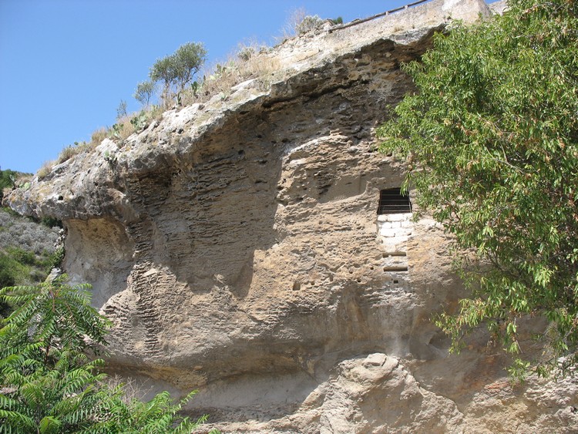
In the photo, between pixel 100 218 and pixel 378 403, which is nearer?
pixel 378 403

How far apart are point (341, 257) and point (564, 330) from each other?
3329mm

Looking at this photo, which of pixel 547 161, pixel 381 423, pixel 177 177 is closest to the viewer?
pixel 547 161

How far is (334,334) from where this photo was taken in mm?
8734

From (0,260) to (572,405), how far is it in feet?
63.5

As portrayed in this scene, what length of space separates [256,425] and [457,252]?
4.39 meters

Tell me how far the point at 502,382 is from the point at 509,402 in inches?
10.4

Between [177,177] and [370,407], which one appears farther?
[177,177]

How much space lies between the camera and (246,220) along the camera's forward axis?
30.9ft

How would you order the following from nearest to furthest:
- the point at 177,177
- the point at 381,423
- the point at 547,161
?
1. the point at 547,161
2. the point at 381,423
3. the point at 177,177

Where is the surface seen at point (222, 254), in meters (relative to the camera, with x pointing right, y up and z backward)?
(-1.02, -0.58, -9.58)

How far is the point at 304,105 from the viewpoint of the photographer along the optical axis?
8914mm

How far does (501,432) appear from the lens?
8016 mm

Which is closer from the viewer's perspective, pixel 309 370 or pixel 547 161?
pixel 547 161

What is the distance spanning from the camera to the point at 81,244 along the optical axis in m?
11.9

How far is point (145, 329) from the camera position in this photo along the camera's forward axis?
33.1 feet

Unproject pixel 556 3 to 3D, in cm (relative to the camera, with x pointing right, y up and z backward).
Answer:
(263, 210, -614)

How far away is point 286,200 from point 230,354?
8.31ft

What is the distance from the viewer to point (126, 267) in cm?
1094

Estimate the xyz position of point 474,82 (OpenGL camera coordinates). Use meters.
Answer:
(1.88, 1.36, -6.34)

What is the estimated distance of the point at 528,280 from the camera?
6148mm

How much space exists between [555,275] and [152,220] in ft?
21.3

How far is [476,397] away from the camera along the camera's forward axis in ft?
26.7
